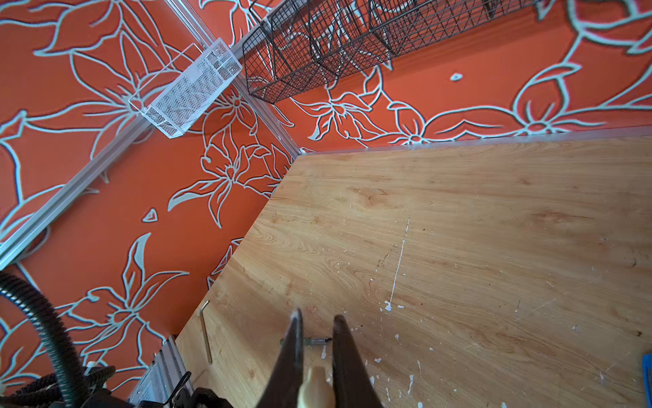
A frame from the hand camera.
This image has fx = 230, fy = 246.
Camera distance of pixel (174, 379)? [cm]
Approx. 58 cm.

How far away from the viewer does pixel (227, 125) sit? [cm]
Approx. 79 cm.

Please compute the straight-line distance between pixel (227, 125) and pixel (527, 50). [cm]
Approx. 77 cm.

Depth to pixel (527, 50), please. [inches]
Approx. 14 in.

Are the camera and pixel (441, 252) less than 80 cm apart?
Yes.

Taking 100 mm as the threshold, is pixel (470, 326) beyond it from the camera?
Yes.

